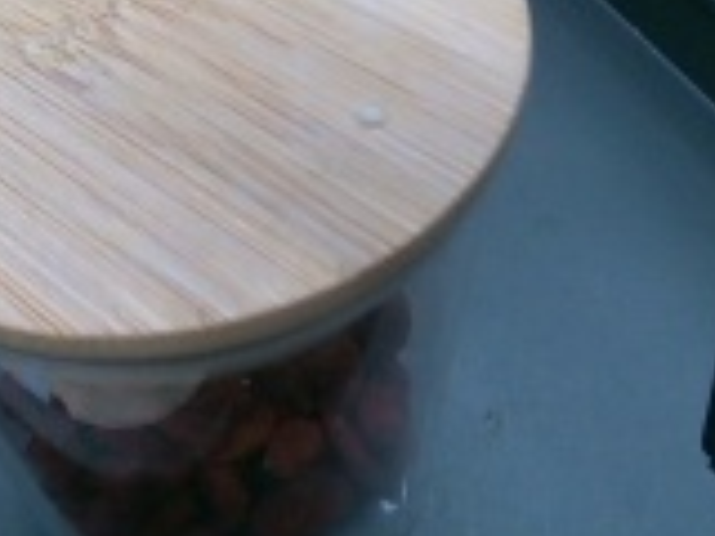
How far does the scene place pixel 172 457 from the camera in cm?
8.7

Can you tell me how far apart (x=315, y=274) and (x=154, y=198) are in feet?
0.047

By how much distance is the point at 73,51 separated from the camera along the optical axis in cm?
8.4

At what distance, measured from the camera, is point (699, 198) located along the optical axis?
186mm

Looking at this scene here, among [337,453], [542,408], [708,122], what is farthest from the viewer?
[708,122]

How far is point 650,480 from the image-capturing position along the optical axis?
0.513 feet

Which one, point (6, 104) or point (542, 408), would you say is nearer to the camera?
point (6, 104)

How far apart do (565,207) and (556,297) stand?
0.019m

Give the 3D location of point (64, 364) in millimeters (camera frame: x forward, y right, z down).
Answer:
(72, -22, 7)

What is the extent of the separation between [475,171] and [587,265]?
0.104 meters

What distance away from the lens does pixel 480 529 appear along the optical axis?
0.493 ft

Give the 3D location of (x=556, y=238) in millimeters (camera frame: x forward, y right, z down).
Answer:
(180, 34, -6)

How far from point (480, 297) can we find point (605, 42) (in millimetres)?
69

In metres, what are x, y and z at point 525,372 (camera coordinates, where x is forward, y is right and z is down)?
(0.165, 0.026, 0.017)

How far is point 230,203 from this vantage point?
7.5cm

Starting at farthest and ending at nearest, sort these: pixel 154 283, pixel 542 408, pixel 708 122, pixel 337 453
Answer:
pixel 708 122
pixel 542 408
pixel 337 453
pixel 154 283

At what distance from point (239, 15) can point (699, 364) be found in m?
0.109

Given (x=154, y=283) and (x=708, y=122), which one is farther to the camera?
(x=708, y=122)

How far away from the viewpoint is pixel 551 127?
19.5 centimetres

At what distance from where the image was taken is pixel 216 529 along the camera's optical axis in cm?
10.4

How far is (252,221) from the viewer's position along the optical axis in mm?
74
